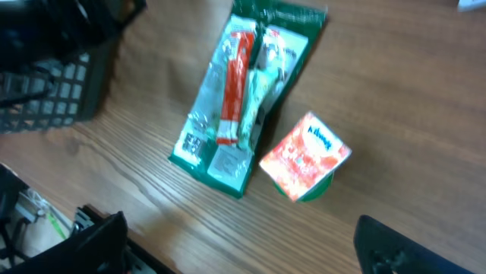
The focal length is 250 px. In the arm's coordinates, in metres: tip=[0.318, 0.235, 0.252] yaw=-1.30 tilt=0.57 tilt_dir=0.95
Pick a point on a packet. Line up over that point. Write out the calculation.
Packet: at (285, 23)
Going straight down, the gripper lands at: (301, 173)
Offset right in the image ≈ -0.036 m
Offset up in the image ≈ 0.193 m
Image right, in the arm's axes = (cos(yaw), sin(yaw)) = (cos(-1.30), sin(-1.30)) = (0.267, -0.964)
Image up, in the arm's axes = (-sin(yaw), cos(yaw)) = (0.964, 0.267)
Move = offset right × image right + offset up × image up = -0.036 × (0.267, -0.964) + 0.193 × (0.964, 0.267) = (0.176, 0.086) m
New position = tip + move = (0.318, 0.235) + (0.176, 0.086) = (0.494, 0.321) m
Length of the move = √(0.176² + 0.086²) = 0.196 m
Already lined up (within 0.02 m)? 0.196 ≥ 0.02, so no
